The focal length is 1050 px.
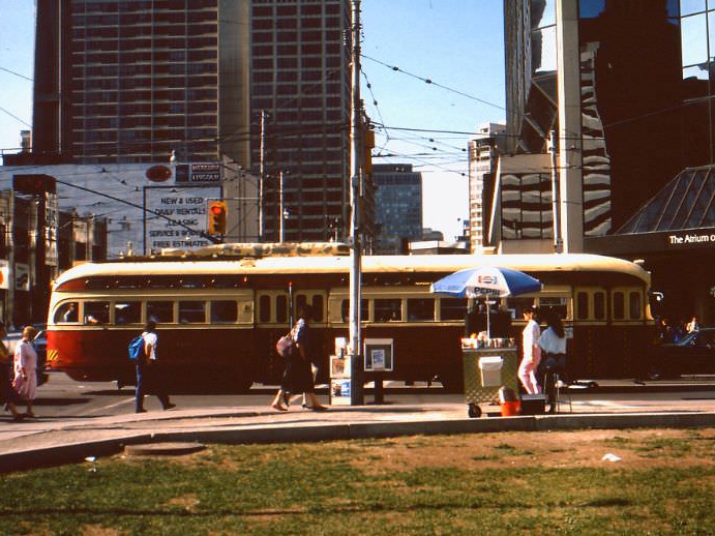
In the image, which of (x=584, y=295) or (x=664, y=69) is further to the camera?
(x=664, y=69)

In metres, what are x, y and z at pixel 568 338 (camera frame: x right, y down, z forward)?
(5.04, 1.69, 25.02)

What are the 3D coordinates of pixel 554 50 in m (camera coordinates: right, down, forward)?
(9.36, -10.37, 49.95)

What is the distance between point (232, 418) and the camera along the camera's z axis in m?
16.7

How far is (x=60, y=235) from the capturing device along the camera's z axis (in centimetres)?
7778

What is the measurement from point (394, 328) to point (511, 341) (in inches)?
349

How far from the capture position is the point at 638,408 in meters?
17.9

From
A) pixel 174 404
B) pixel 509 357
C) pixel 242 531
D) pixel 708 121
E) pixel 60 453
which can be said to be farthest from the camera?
pixel 708 121

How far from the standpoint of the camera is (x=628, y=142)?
150ft

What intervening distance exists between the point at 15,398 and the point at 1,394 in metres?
0.25

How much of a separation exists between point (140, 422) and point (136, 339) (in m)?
3.72

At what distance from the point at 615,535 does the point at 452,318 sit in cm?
1731

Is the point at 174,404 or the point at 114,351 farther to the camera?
the point at 114,351

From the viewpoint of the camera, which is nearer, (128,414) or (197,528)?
(197,528)

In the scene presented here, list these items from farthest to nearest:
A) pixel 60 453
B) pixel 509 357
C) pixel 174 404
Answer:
pixel 174 404
pixel 509 357
pixel 60 453

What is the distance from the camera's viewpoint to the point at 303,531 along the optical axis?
27.1 feet

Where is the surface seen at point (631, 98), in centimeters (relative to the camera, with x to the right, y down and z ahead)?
(1202, -742, 4600)

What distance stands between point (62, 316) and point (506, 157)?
3428cm

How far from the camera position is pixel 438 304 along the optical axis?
83.1 ft

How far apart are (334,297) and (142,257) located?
208 inches

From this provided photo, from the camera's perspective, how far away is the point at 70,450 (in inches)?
488

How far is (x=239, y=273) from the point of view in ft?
85.3

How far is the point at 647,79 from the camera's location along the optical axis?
150 ft
